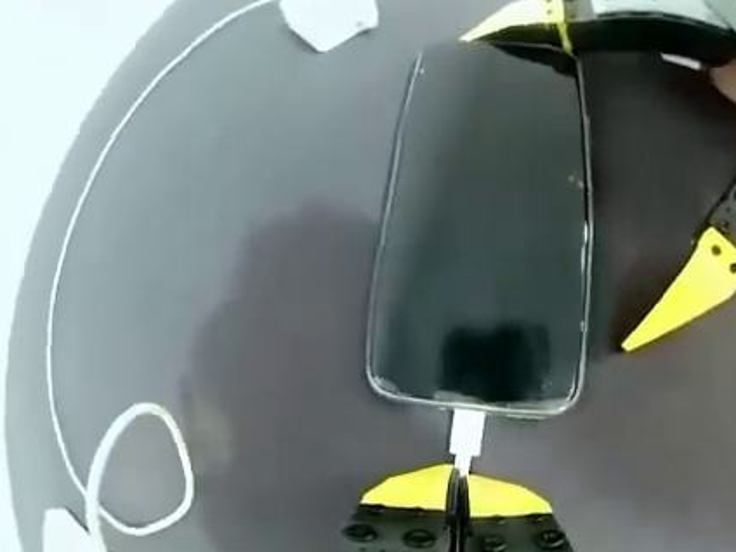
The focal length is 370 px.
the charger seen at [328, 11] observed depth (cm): 17.0
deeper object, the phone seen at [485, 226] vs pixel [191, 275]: pixel [191, 275]
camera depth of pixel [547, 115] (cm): 13.1
